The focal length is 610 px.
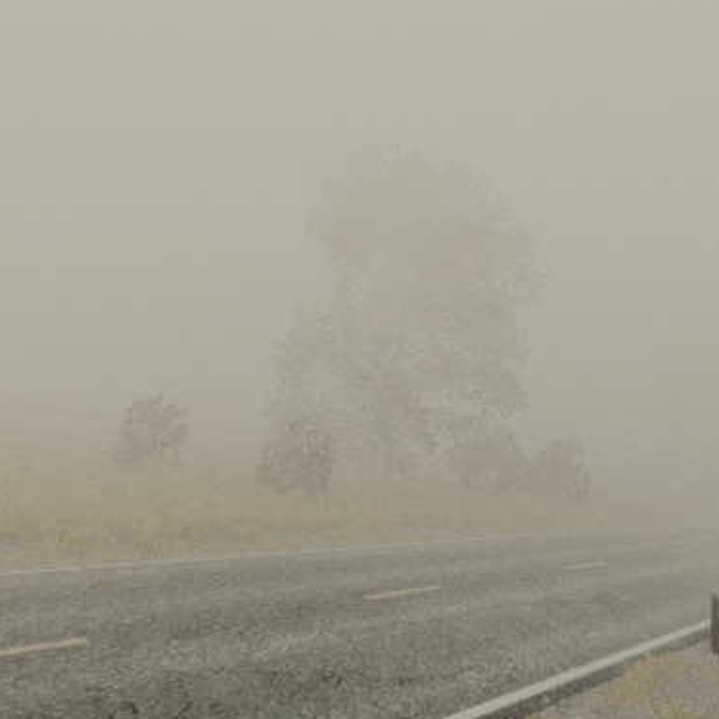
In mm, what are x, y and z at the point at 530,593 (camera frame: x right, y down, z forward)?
(3726, 4983, 14131)

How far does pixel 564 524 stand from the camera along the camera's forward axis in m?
27.4

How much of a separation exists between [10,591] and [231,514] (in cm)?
884

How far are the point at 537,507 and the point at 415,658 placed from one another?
890 inches

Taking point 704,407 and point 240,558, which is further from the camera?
point 704,407

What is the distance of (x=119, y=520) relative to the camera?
51.0ft

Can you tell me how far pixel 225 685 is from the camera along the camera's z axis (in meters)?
7.96

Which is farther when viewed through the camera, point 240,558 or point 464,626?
point 240,558

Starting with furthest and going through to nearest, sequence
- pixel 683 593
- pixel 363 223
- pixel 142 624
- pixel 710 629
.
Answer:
pixel 363 223, pixel 683 593, pixel 710 629, pixel 142 624

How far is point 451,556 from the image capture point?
16.9m

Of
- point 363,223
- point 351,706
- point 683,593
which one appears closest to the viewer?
point 351,706

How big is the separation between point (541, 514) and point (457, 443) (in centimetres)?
597

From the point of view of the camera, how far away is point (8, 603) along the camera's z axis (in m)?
9.61

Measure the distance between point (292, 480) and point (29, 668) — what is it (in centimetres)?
1857

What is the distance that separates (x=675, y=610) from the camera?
14.7m

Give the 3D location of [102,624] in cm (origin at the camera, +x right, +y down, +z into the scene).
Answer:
(-362, 365, 922)

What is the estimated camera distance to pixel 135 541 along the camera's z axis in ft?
46.8

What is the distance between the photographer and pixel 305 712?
25.2 ft

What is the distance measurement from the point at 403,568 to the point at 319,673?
21.0 feet
